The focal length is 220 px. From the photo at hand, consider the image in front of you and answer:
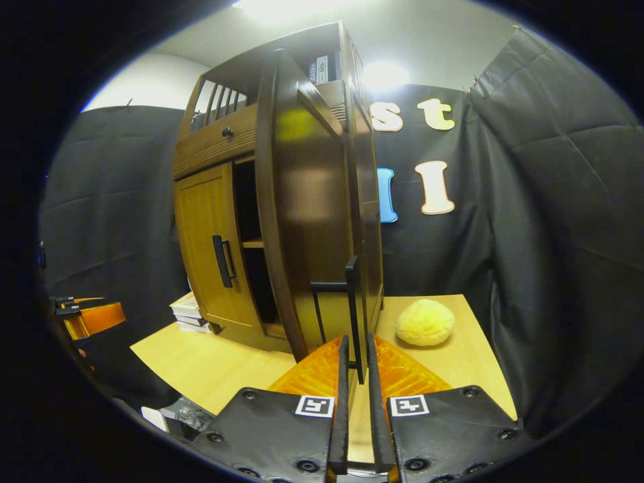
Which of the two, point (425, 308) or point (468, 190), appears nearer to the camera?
point (425, 308)

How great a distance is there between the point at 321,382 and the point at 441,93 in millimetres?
1390

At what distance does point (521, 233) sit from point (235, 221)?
1002 mm

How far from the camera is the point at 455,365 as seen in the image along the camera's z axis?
13.21 inches

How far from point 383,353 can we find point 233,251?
41.8 centimetres

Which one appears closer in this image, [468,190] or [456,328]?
[456,328]

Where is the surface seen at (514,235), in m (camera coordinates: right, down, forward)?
(0.789, -0.038, 0.628)

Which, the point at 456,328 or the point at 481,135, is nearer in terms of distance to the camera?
the point at 456,328

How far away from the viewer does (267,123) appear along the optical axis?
12.5cm

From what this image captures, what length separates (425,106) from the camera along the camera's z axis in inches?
32.54

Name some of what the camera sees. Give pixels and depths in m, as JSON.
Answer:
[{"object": "table", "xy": [207, 365], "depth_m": 0.421}]

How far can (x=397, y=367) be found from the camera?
87 mm

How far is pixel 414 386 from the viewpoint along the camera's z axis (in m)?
0.068

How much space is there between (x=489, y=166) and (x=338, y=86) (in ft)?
2.732

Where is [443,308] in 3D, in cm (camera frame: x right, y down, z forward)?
(30.1, 19.6, 45.6)

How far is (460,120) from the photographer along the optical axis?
75.7 centimetres

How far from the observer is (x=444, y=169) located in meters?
0.812

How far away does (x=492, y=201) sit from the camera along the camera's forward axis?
71.7 cm
